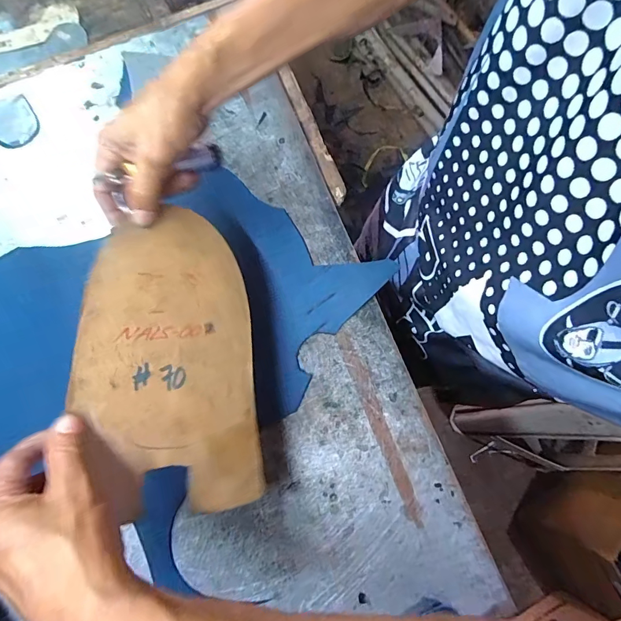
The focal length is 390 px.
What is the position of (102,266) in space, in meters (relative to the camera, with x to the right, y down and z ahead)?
(-0.170, -0.036, 0.322)

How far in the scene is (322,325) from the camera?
44.4 cm

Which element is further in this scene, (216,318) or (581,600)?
(581,600)

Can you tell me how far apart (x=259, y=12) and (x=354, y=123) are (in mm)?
1406

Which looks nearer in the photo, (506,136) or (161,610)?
(161,610)

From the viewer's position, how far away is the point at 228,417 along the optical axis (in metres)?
0.342

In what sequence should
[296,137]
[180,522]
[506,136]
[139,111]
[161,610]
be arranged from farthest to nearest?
1. [296,137]
2. [180,522]
3. [139,111]
4. [506,136]
5. [161,610]

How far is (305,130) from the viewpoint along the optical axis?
49.1cm

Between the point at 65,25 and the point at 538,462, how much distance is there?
1.546 metres

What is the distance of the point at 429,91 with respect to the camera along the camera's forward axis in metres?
1.527

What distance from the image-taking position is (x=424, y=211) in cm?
39.8

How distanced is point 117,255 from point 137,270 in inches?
0.77

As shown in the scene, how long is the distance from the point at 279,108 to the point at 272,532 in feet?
1.590

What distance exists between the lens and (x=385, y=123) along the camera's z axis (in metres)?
1.588

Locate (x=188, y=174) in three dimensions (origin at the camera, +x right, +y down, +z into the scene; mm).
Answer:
(-112, -125, 361)

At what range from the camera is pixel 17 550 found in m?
0.201

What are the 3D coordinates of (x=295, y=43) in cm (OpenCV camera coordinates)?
(-1.2, -22.1, 32.4)

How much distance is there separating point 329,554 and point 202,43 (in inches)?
18.63

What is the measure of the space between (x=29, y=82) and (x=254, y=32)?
0.372 metres

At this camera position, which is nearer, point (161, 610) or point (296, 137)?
point (161, 610)

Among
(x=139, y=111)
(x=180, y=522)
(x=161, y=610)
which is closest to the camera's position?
(x=161, y=610)

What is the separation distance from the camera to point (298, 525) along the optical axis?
40.4 centimetres

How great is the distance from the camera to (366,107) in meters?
1.603
